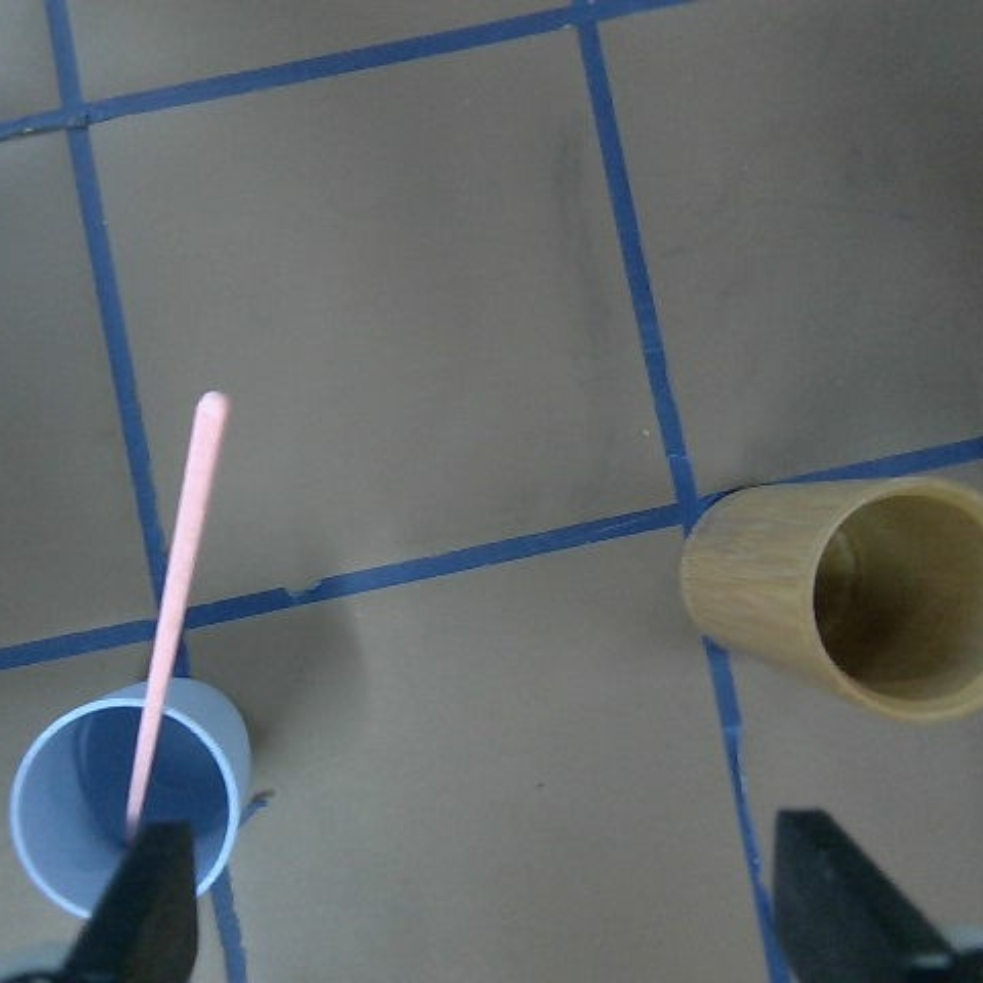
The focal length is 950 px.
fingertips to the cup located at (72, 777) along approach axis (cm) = 20.5
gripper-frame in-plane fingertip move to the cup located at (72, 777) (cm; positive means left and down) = [14.3, 7.7]
